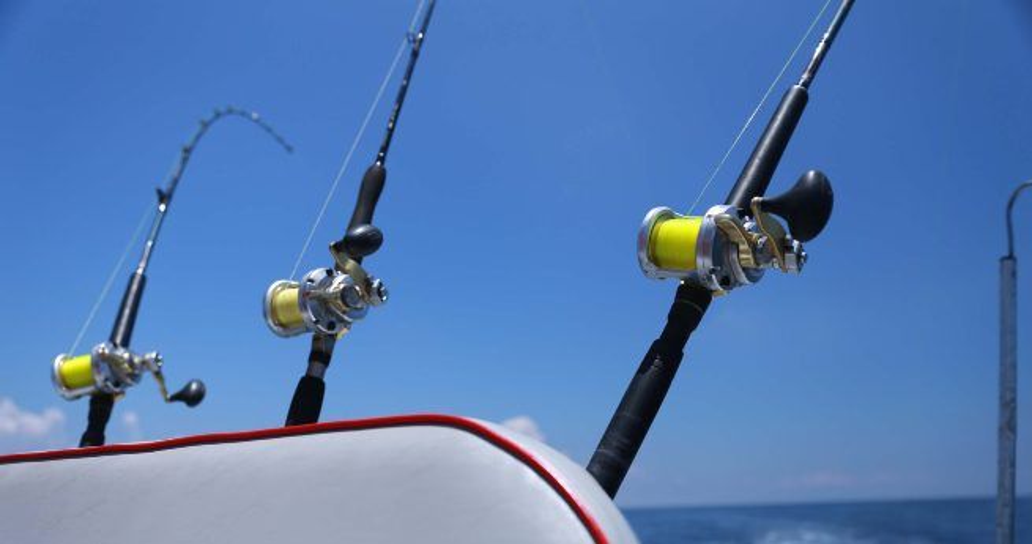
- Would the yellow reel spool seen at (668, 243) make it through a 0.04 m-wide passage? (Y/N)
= N
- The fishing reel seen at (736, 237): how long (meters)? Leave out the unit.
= 0.18
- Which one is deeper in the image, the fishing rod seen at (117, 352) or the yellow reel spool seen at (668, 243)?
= fishing rod
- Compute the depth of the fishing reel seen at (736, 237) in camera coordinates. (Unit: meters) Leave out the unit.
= 1.28
